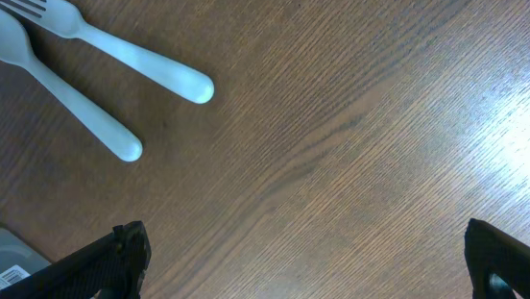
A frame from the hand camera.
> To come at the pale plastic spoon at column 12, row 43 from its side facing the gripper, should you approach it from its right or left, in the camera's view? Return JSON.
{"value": "right"}
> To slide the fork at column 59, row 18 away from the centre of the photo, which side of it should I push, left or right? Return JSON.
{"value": "right"}
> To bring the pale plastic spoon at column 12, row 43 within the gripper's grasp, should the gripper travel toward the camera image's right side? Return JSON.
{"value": "no"}
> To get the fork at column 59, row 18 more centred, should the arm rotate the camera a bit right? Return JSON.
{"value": "no"}
